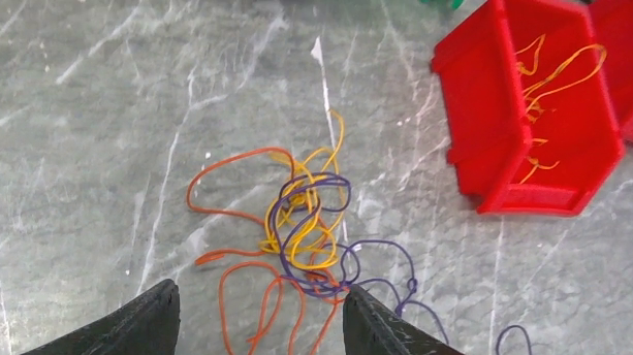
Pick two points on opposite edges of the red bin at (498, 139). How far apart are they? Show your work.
Physical span: about 13.1 cm
Opposite edges: (448, 116), (606, 88)
Apparent span = sqrt((606 - 448)^2 + (116 - 88)^2) = 160 px
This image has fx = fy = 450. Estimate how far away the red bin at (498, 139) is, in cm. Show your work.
Depth = focal length * physical span / apparent span = 450 * 13.1 / 160 = 36.8 cm
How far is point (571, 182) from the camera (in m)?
0.40
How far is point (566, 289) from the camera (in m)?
0.42
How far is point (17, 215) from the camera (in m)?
0.25
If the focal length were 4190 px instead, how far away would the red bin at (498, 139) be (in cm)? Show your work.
Depth = focal length * physical span / apparent span = 4190 * 13.1 / 160 = 343.1 cm
